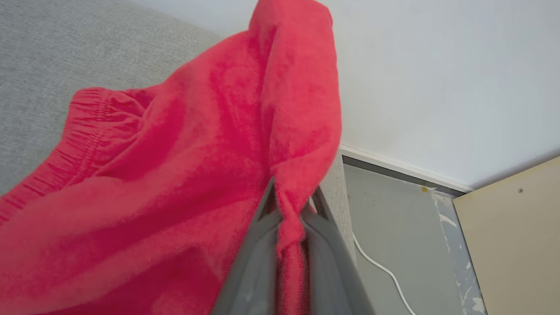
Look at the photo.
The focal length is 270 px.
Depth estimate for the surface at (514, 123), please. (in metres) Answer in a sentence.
The camera sees the surface at (514, 123) at a depth of 0.591 metres.
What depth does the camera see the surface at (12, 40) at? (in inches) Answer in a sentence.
In this image, the depth of the surface at (12, 40) is roughly 7.5 inches.
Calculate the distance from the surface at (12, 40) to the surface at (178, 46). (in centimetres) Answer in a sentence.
The distance from the surface at (12, 40) to the surface at (178, 46) is 11.9 centimetres.
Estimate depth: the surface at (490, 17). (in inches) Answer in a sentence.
The range from the camera to the surface at (490, 17) is 15.9 inches.
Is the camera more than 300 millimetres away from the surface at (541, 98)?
Yep.
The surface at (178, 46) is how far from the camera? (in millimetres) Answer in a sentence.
The distance from the camera to the surface at (178, 46) is 267 millimetres.
